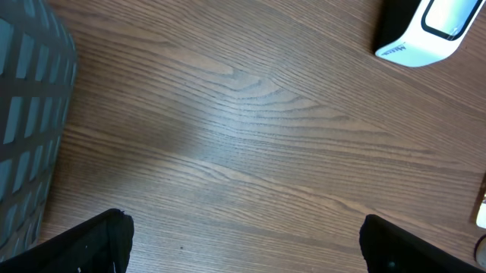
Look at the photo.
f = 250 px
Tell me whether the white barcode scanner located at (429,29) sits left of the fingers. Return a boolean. False
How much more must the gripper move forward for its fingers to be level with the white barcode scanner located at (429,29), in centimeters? Close to 26.0 cm.
